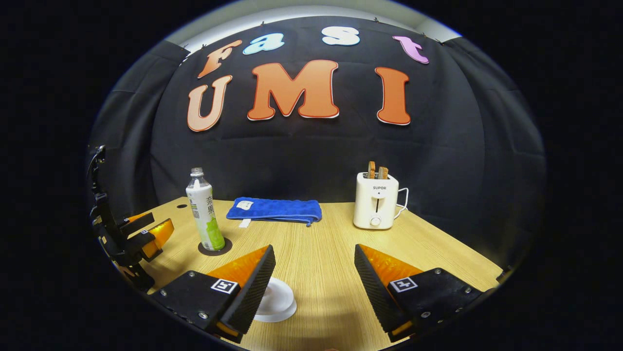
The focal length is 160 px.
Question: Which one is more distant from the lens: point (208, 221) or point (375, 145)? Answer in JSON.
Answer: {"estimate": "point (375, 145)"}

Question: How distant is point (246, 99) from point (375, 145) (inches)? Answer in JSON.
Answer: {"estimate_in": 24.3}

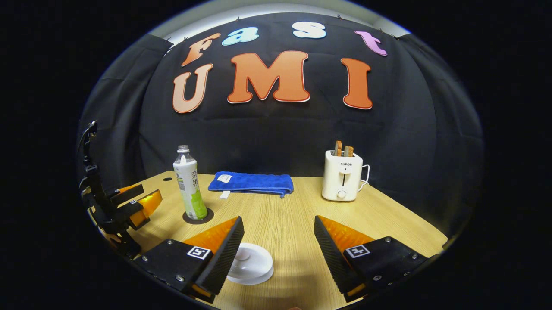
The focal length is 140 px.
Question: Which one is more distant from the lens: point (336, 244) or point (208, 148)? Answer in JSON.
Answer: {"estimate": "point (208, 148)"}

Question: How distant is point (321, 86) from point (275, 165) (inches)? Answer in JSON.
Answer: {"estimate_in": 19.5}

